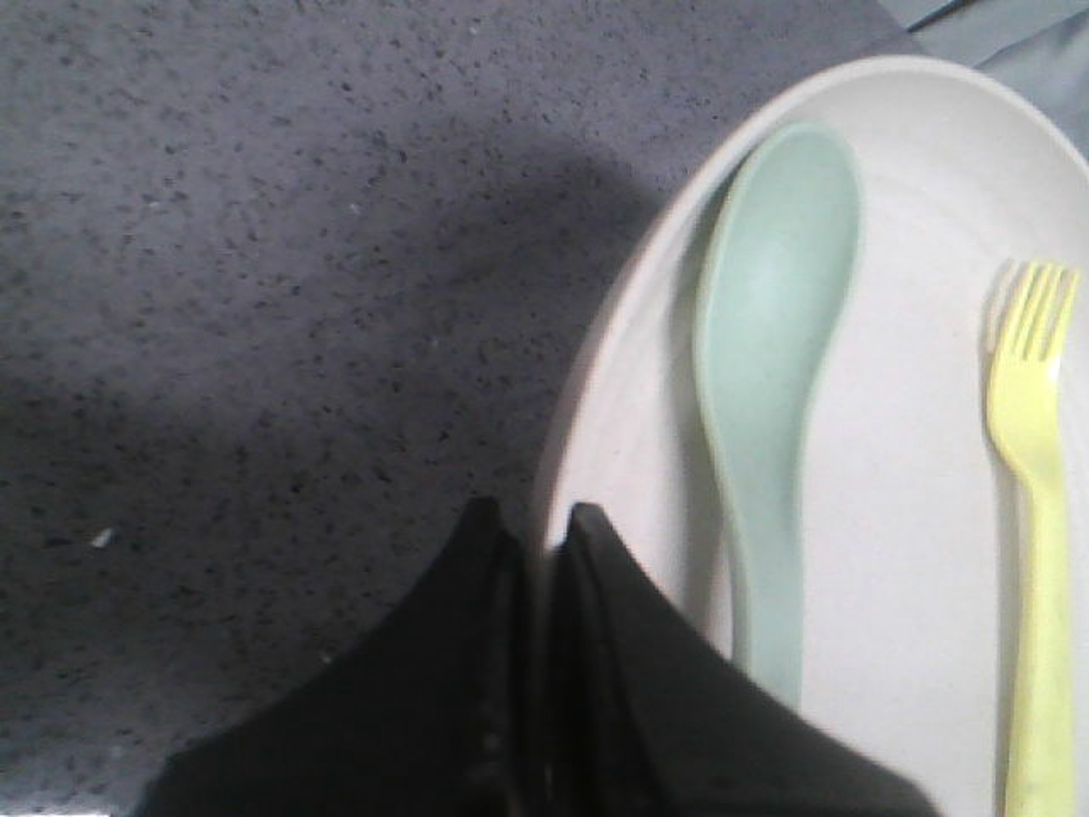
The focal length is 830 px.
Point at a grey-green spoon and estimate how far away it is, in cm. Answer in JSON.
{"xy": [775, 358], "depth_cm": 17.6}
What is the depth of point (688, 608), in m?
0.165
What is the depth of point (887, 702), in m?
0.194
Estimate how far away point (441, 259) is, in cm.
25.5
